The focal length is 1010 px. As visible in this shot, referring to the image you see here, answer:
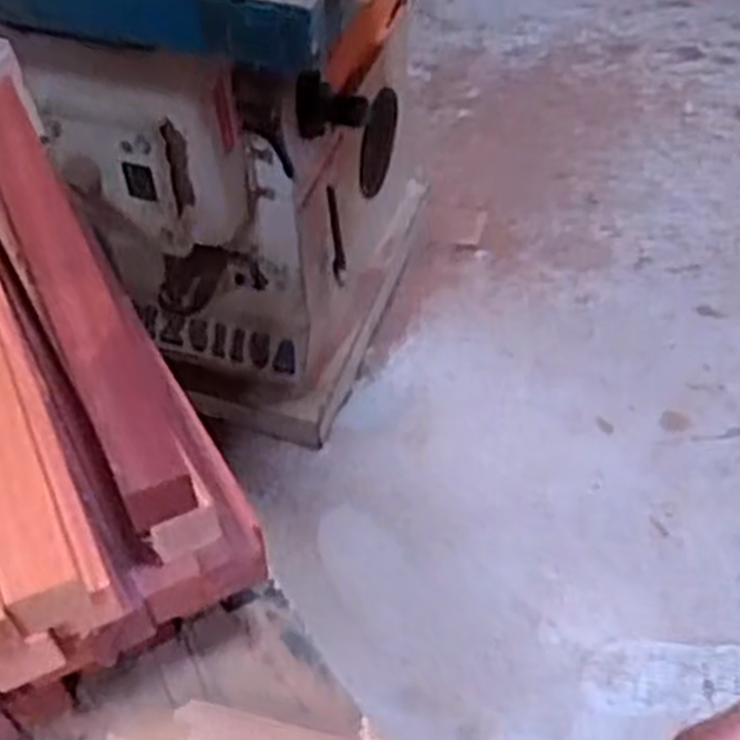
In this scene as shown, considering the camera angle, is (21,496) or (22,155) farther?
(22,155)

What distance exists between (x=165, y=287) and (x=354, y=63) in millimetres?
416

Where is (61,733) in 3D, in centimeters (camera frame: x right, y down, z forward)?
(-15.9, 18.7, 50.6)

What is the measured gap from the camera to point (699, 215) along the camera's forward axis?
177.6 cm

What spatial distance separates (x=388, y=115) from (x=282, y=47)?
73.9 centimetres

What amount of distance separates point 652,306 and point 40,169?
1.28 m

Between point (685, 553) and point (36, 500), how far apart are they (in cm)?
112.4

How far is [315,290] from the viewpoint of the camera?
1.46 m

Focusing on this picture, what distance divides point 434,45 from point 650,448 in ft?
3.52

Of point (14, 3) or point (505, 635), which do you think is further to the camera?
point (505, 635)

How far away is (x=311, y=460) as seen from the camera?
143.1cm

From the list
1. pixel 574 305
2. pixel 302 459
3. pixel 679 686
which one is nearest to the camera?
pixel 679 686

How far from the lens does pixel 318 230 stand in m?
1.38

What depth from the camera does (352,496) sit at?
1.41 meters

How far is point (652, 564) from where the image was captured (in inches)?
53.67

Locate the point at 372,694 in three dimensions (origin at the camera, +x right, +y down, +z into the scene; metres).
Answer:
(0.003, 0.395, 1.202)

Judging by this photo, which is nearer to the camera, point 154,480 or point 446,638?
point 154,480

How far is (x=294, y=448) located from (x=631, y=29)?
1252 millimetres

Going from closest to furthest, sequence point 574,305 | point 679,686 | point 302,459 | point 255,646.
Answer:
point 255,646 < point 679,686 < point 302,459 < point 574,305

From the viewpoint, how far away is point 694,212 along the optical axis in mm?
1776

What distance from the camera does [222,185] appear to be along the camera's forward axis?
1.19 m

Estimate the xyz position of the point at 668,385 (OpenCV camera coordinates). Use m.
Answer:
(0.455, 0.026, 1.547)

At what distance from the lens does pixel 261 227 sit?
1.32 meters
